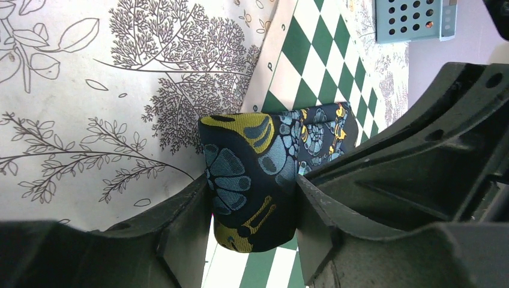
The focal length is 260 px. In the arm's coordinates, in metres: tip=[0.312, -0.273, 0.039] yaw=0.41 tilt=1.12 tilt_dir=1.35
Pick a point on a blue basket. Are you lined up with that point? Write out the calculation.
Blue basket: at (414, 20)
Where the gripper would land if it went straight down: (218, 173)
Gap right in the image ~ 0.312 m
Gap up in the image ~ 0.184 m
Image right, in the arm's axes = (cos(yaw), sin(yaw)) = (cos(0.41), sin(0.41)) = (0.917, 0.399)
Image up, in the arm's axes = (-sin(yaw), cos(yaw)) = (-0.399, 0.917)
Move = gap right * image right + gap up * image up = 0.312 * (0.917, 0.399) + 0.184 * (-0.399, 0.917) = (0.213, 0.293) m
Goal = tip + move = (0.312, -0.273) + (0.213, 0.293) = (0.525, 0.020) m
Distance to move = sqrt(0.213**2 + 0.293**2) = 0.362 m
Lined up (within 0.02 m)? 0.362 >= 0.02, so no
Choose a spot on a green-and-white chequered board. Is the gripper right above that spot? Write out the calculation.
Green-and-white chequered board: at (310, 73)
Where the gripper would land if it went straight down: (218, 173)
Gap right in the image ~ 0.113 m
Gap up in the image ~ 0.083 m
Image right, in the arm's axes = (cos(yaw), sin(yaw)) = (cos(0.41), sin(0.41)) = (0.917, 0.399)
Image up, in the arm's axes = (-sin(yaw), cos(yaw)) = (-0.399, 0.917)
Move = gap right * image right + gap up * image up = 0.113 * (0.917, 0.399) + 0.083 * (-0.399, 0.917) = (0.071, 0.121) m
Goal = tip + move = (0.312, -0.273) + (0.071, 0.121) = (0.383, -0.152) m
Distance to move = sqrt(0.071**2 + 0.121**2) = 0.140 m
Lined up (within 0.02 m)? 0.140 >= 0.02, so no
